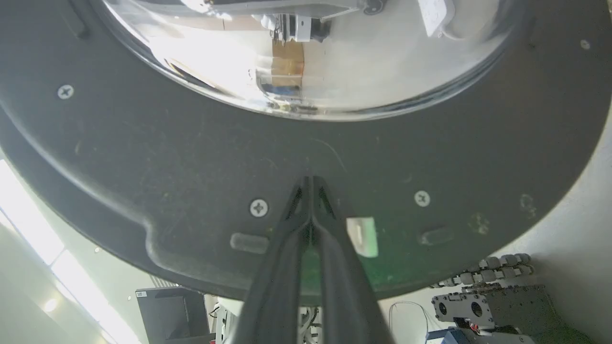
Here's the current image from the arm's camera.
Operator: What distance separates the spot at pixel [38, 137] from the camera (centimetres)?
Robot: Around 12.3 cm.
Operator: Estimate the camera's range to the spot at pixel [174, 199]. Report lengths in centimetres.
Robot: 12.7 cm.
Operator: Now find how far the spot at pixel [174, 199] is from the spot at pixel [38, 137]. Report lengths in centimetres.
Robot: Around 8.4 cm.
